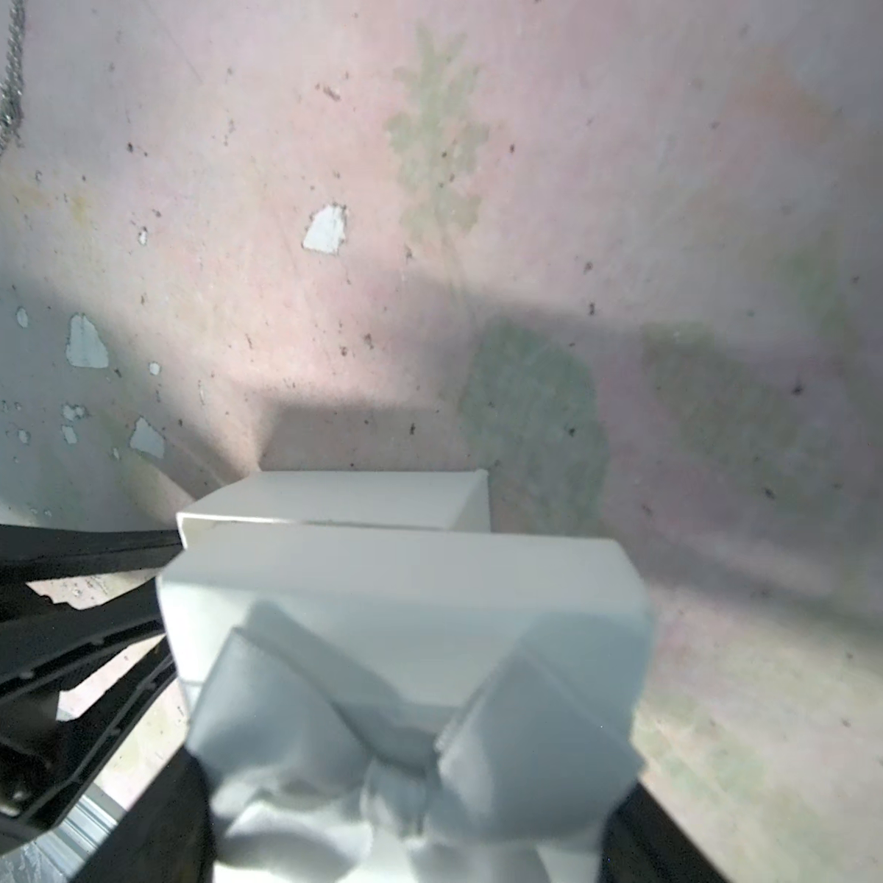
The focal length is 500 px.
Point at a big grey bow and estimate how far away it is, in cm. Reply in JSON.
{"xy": [527, 780], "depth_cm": 6.1}
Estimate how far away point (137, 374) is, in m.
0.161
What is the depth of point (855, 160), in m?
0.078
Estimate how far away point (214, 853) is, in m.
0.083
